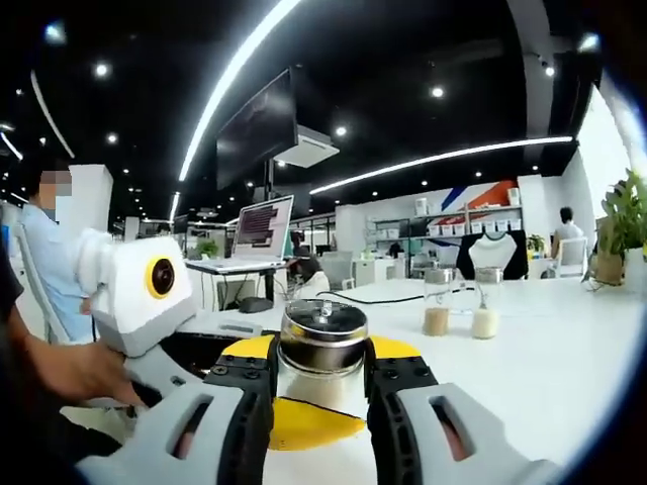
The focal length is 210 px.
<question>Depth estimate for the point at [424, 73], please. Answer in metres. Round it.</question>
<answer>about 1.7 meters</answer>
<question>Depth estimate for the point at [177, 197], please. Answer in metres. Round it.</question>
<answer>about 5.2 meters</answer>
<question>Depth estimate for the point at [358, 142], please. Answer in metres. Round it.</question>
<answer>about 3.6 meters</answer>
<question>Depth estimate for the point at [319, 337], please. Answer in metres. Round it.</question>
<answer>about 0.1 meters</answer>
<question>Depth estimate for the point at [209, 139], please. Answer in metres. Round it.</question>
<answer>about 3.2 meters</answer>
